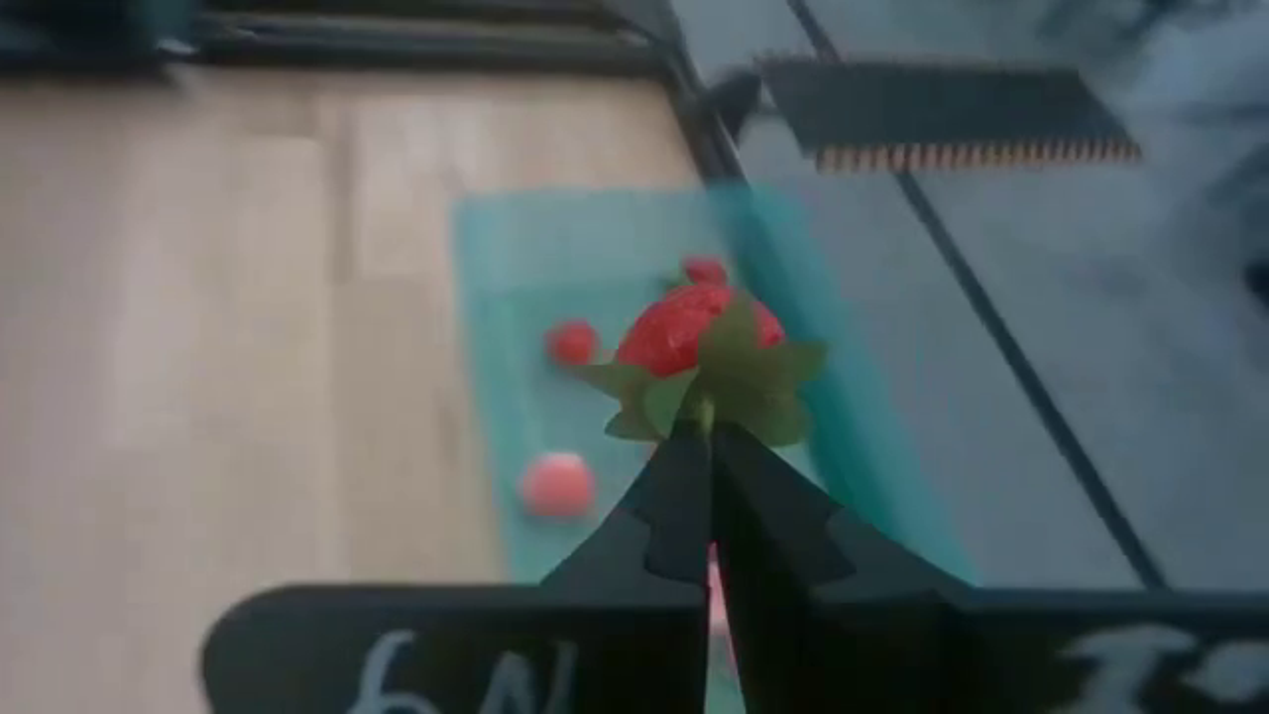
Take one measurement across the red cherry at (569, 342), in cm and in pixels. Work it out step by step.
Actual size ≈ 2.7 cm
Edges: (548, 342), (597, 342)
Size in pixels = 597 - 548 = 49 px
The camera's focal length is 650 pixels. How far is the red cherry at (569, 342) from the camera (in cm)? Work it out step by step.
Depth = focal length × actual size / size in pixels = 650 × 2.7 / 49 = 35.8 cm
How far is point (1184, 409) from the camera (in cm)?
170.4
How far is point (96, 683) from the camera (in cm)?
23.1
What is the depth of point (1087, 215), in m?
2.03
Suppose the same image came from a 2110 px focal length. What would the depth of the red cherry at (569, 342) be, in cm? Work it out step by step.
Depth = focal length × actual size / size in pixels = 2110 × 2.7 / 49 = 116.3 cm
